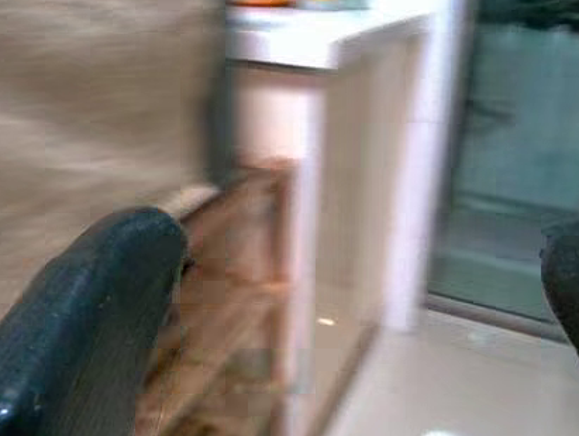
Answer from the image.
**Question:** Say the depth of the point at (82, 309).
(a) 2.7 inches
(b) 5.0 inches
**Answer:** a

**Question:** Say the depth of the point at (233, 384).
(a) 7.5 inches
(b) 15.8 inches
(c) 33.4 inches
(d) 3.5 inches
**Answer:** c

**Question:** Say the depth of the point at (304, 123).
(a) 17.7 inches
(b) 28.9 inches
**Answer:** b

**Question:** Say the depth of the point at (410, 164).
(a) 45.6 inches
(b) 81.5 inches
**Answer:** a

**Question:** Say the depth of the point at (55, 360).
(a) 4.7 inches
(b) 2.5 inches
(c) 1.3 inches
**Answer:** b

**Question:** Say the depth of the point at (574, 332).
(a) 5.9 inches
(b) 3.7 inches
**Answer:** b

